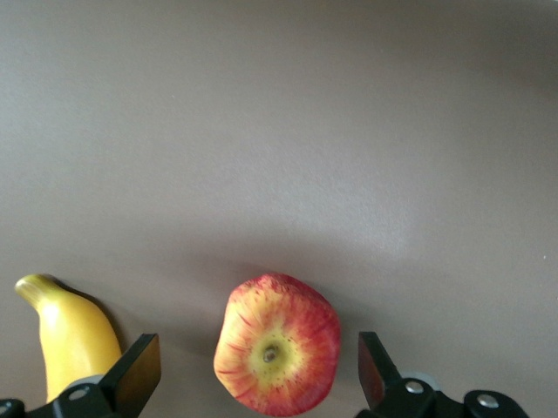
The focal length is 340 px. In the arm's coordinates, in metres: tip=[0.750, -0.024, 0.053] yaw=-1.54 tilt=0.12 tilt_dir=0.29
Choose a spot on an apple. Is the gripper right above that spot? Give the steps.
Apple: at (277, 344)
Spot straight below the gripper: (260, 340)
Gap right in the picture ~ 0.009 m
Gap up in the picture ~ -0.003 m
Picture right, in the arm's axes = (cos(yaw), sin(yaw)) = (cos(-1.54), sin(-1.54)) = (0.031, -1.000)
Picture up, in the arm's axes = (-sin(yaw), cos(yaw)) = (1.000, 0.031)
Move = gap right * picture right + gap up * picture up = 0.009 * (0.031, -1.000) + (-0.003) * (1.000, 0.031) = (-0.003, -0.009) m
New position = tip + move = (0.750, -0.024) + (-0.003, -0.009) = (0.747, -0.033) m
Length of the move = sqrt((-0.003)**2 + (-0.009)**2) = 0.009 m
Lined up (within 0.02 m)? 0.009 < 0.02, so yes
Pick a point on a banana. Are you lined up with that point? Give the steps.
Banana: at (70, 335)
Spot straight below the gripper: (260, 340)
Gap right in the picture ~ -0.118 m
Gap up in the picture ~ -0.008 m
Picture right, in the arm's axes = (cos(yaw), sin(yaw)) = (cos(-1.54), sin(-1.54)) = (0.031, -1.000)
Picture up, in the arm's axes = (-sin(yaw), cos(yaw)) = (1.000, 0.031)
Move = gap right * picture right + gap up * picture up = -0.118 * (0.031, -1.000) + (-0.008) * (1.000, 0.031) = (-0.012, 0.118) m
New position = tip + move = (0.750, -0.024) + (-0.012, 0.118) = (0.738, 0.094) m
Length of the move = sqrt((-0.012)**2 + 0.118**2) = 0.119 m
Lined up (within 0.02 m)? 0.119 >= 0.02, so no
